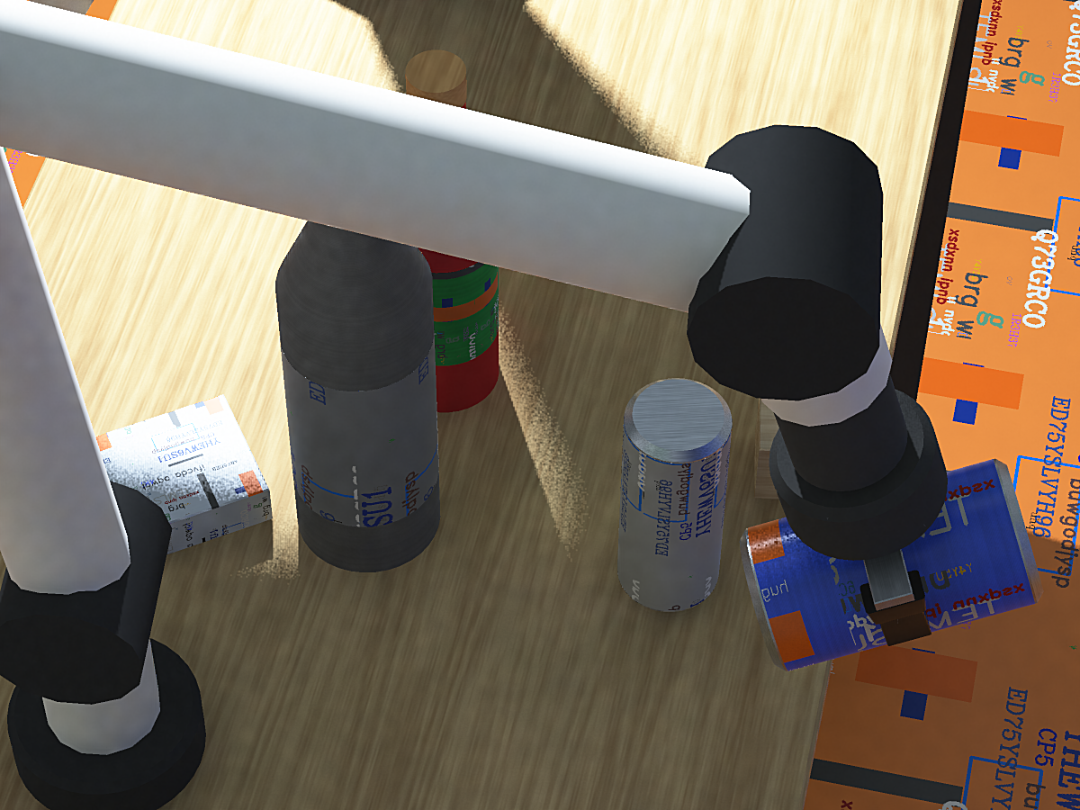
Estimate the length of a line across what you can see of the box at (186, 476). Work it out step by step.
Physical span ≈ 7.4 cm
Opposite edges: (165, 414), (208, 540)
Apparent span = √((208 - 165)² + (540 - 414)²) = 133 px
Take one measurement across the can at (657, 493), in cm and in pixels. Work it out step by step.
Physical span ≈ 5.2 cm
Opposite edges: (620, 492), (724, 497)
Apparent span = √((724 - 620)² + (497 - 492)²) = 104 px
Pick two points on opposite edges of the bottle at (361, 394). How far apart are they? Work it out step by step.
Physical span ≈ 7.4 cm
Opposite edges: (286, 398), (436, 392)
Apparent span = √((436 - 286)² + (398 - 392)²) = 150 px
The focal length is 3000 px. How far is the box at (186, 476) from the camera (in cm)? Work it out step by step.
Distance = focal length · physical span / apparent span = 3000 · 7.4 / 133 = 166.9 cm
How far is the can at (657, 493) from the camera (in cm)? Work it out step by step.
Distance = focal length · physical span / apparent span = 3000 · 5.2 / 104 = 150.0 cm
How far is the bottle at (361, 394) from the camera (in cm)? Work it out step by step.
Distance = focal length · physical span / apparent span = 3000 · 7.4 / 150 = 148.0 cm
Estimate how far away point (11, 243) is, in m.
1.195
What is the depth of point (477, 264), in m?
1.553
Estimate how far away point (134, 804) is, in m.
1.461
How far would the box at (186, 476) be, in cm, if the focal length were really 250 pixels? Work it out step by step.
Distance = focal length · physical span / apparent span = 250 · 7.4 / 133 = 13.9 cm
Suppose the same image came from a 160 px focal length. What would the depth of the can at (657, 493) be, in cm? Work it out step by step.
Distance = focal length · physical span / apparent span = 160 · 5.2 / 104 = 8.0 cm
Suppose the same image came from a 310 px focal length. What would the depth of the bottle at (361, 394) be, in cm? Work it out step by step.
Distance = focal length · physical span / apparent span = 310 · 7.4 / 150 = 15.3 cm
